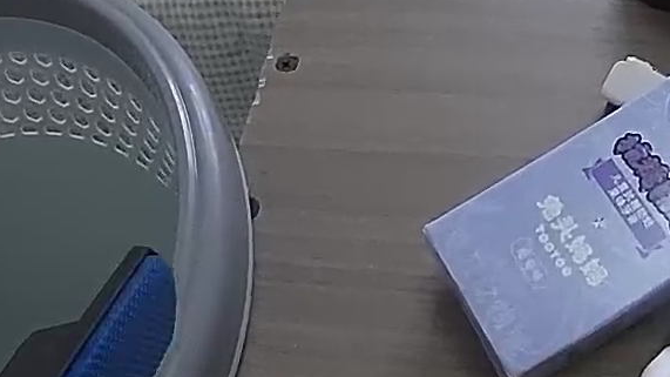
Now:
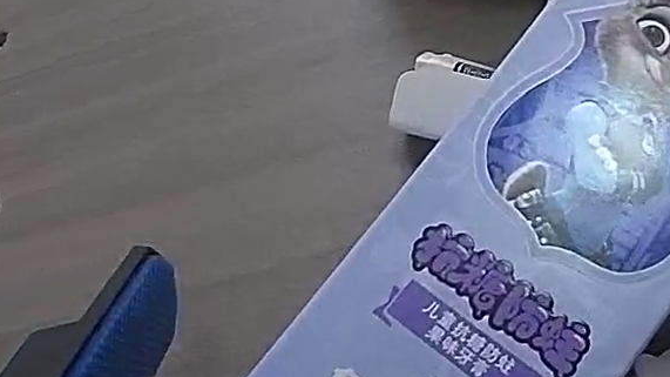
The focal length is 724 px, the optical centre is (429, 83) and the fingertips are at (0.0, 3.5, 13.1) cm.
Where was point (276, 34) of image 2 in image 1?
[531, 14]
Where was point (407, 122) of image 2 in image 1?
[612, 93]
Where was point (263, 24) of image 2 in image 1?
[523, 4]
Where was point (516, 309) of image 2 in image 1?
[664, 193]
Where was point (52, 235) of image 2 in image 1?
[333, 93]
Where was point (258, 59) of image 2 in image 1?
[514, 26]
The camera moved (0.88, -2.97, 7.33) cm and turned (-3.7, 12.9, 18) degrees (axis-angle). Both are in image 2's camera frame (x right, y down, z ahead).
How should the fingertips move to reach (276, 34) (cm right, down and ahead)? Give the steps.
In image 1: (531, 14)
Lens distortion: small
Without the rotation = (531, 14) rotated by (3.7, -12.9, -18) degrees = (336, -36)
Parallax in y = -36 − 34 = -70 px
Pixels from centre = -36 − 83 = -119 px
Depth = (focal length × move down − pixels from centre × move ahead) / parallax = (724 × (-2.97) − (-119) × 7.33) / (-70) = (-2150.28 − (-872.27)) / (-70) = -1278.01 / (-70) = 18.3 cm
Right of the camera = (x − centre x) × depth / focal length = (276 − 429) × 18.3 / 724 = -3.9 cm
Down from the camera = (y − centre y) × depth / focal length = (34 − 83) × 18.3 / 724 = -1.2 cm
From the fingertips = (right, down, depth) − fingertips = (-3.9, -1.2, 18.3) − (0.0, 3.5, 13.1) = (-3.9, -4.7, 5.2) cm
Would the fingertips close on that exact spot? no
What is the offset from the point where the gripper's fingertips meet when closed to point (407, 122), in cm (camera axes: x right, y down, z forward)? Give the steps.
In image 1: (612, 93)
Lens distortion: small
Without the rotation = (612, 93) rotated by (3.7, -12.9, -18) degrees = (435, 17)
Parallax in y = 17 − 122 = -105 px
Pixels from centre = 17 − 83 = -66 px
Depth = (focal length × move down − pixels from centre × move ahead) / parallax = (724 × (-2.97) − (-66) × 7.33) / (-105) = (-2150.28 − (-483.78)) / (-105) = -1666.5 / (-105) = 15.9 cm
Right of the camera = (x − centre x) × depth / focal length = (407 − 429) × 15.9 / 724 = -0.5 cm
Down from the camera = (y − centre y) × depth / focal length = (122 − 83) × 15.9 / 724 = 0.9 cm
From the fingertips = (right, down, depth) − fingertips = (-0.5, 0.9, 15.9) − (0.0, 3.5, 13.1) = (-0.5, -2.6, 2.8) cm
Would the fingertips close on that exact spot? no
